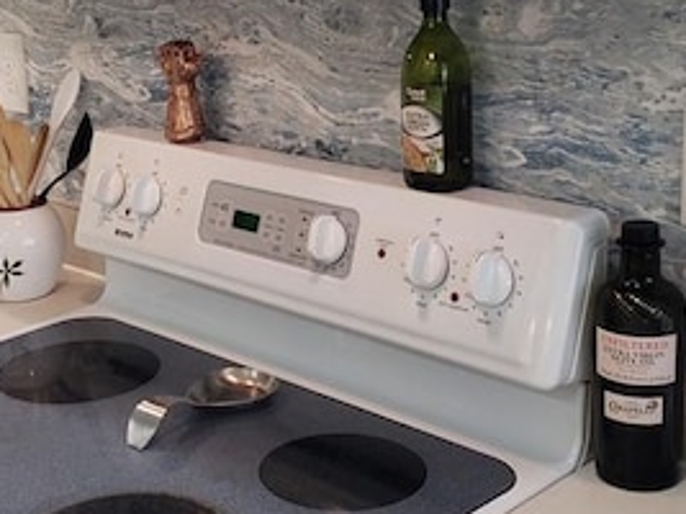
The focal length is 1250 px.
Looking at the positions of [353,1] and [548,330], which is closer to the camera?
[548,330]

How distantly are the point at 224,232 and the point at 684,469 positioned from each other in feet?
1.79

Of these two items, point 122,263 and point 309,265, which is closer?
point 309,265

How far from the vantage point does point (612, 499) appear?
1164mm

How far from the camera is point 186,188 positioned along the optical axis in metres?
1.47

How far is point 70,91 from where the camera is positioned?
1686 mm

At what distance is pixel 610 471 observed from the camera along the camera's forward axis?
1184 mm

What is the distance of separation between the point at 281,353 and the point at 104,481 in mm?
305

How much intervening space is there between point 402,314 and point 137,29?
64 cm

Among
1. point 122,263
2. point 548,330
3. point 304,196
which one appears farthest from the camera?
point 122,263

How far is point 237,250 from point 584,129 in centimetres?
41

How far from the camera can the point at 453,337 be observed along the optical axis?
3.95ft

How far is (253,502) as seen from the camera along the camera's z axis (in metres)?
1.15

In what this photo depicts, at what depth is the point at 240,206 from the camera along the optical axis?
1.41 meters

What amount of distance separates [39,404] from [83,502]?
25cm

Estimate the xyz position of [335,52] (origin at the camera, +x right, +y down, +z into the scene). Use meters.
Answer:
(-0.01, -0.23, 1.40)

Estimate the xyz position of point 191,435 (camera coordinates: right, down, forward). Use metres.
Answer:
(-0.16, 0.18, 1.29)

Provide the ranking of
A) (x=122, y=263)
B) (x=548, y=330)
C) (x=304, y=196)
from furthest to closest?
(x=122, y=263), (x=304, y=196), (x=548, y=330)

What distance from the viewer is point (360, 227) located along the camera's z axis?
50.7 inches

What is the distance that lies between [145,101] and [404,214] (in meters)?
0.56

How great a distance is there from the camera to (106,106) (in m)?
1.73

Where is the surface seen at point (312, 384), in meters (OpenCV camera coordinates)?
(-0.04, 0.14, 1.40)

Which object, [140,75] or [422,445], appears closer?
[422,445]
